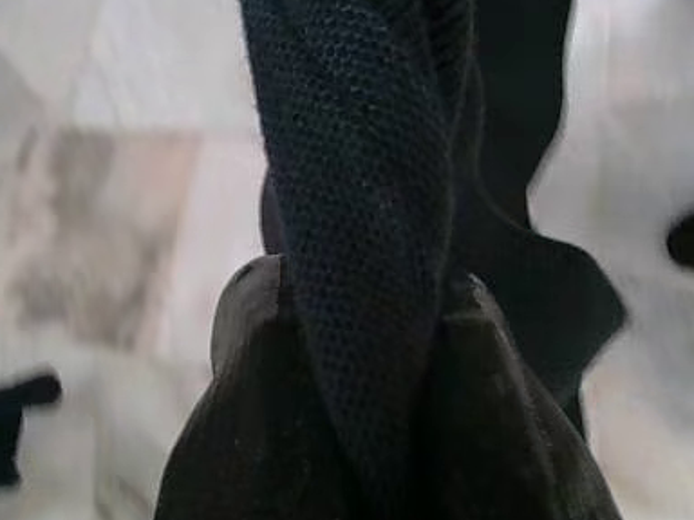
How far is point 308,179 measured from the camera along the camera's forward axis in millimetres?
60

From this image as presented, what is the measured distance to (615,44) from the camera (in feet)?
2.395

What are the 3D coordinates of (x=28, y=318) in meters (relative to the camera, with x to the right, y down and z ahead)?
(-0.449, 0.083, 0.989)

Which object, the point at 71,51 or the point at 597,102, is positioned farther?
the point at 71,51

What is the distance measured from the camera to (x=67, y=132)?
0.951 m

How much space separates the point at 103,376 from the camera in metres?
0.950

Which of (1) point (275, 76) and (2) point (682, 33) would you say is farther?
(2) point (682, 33)

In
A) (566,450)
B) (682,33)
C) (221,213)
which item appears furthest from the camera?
(221,213)

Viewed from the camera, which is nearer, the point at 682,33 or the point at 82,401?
the point at 682,33

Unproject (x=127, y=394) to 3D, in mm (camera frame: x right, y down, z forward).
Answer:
(-291, 177, 939)

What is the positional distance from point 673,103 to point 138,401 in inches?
28.00

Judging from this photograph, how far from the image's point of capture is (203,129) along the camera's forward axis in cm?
89.7

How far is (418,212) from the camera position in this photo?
6.1 centimetres

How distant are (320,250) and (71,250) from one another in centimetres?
97.4

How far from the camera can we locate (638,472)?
737 millimetres

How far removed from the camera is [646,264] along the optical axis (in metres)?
0.723

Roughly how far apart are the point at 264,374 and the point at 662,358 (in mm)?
731

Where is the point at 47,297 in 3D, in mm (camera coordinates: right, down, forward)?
(-415, 51, 975)

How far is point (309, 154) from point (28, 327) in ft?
3.401

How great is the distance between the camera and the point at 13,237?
0.989 metres

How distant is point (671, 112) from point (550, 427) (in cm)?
73.3

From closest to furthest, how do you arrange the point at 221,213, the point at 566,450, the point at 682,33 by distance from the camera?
the point at 566,450 → the point at 682,33 → the point at 221,213
